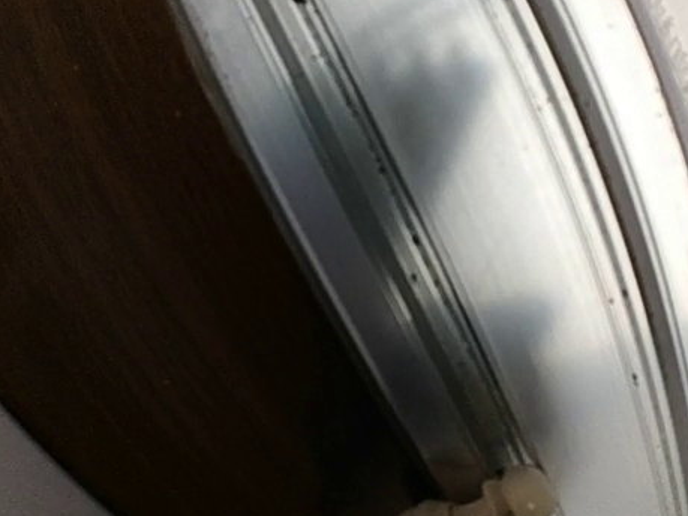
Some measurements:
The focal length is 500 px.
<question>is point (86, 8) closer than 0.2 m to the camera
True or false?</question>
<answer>true</answer>
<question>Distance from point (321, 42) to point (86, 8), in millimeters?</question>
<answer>about 44 mm</answer>
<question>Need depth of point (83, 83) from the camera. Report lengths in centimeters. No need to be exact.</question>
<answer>about 8 cm</answer>
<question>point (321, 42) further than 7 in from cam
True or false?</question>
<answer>false</answer>
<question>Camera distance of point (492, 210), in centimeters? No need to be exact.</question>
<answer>about 7 cm</answer>
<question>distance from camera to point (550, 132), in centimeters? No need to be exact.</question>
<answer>about 6 cm</answer>
